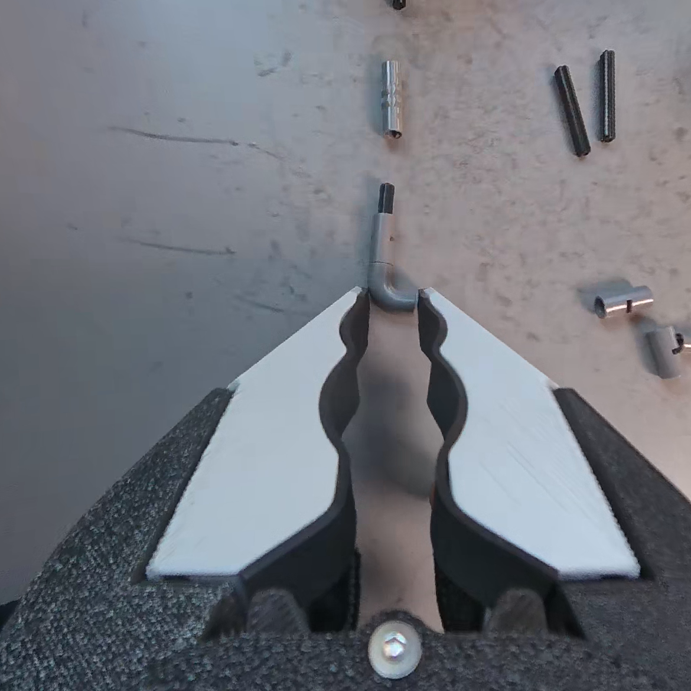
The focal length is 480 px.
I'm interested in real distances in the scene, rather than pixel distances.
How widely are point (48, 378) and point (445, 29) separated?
0.17 meters

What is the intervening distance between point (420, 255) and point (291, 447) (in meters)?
0.09

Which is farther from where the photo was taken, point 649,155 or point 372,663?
point 649,155

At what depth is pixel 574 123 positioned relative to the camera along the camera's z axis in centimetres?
15.0

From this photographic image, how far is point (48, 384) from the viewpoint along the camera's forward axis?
0.534 ft

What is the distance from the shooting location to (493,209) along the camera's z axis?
0.508 feet

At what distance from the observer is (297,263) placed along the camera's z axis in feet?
0.52

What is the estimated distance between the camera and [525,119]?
0.16m

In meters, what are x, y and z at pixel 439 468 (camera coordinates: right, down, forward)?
(0.016, 0.020, 0.077)

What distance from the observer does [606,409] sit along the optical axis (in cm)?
14.7

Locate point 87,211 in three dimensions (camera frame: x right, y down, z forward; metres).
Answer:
(-0.082, -0.044, 0.166)

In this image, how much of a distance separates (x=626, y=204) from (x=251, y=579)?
15.9 cm

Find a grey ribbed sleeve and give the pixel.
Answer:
[390,102]

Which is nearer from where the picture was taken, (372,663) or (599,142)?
(372,663)

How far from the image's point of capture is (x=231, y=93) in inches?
6.51

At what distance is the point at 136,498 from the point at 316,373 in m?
0.04

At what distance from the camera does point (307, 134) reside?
0.532 feet
